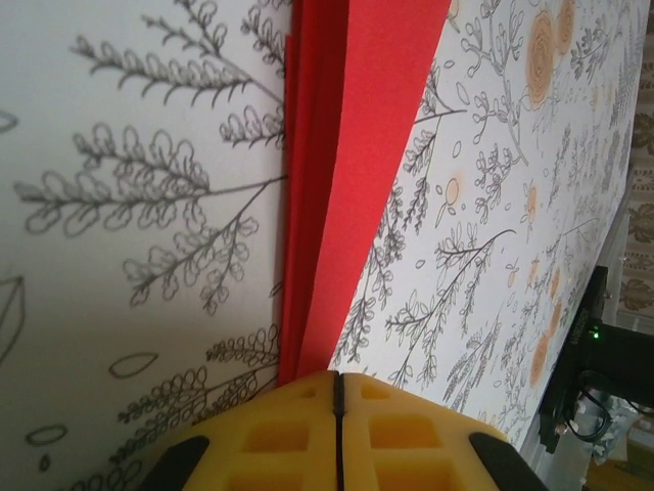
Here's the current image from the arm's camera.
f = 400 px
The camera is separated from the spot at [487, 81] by 0.140 m.
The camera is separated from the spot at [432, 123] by 0.116 m.
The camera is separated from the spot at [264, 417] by 0.071 m.
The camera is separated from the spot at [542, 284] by 0.250 m.
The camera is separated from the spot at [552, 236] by 0.251 m.
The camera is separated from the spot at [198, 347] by 0.069 m.
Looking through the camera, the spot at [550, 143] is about 0.212 m away.
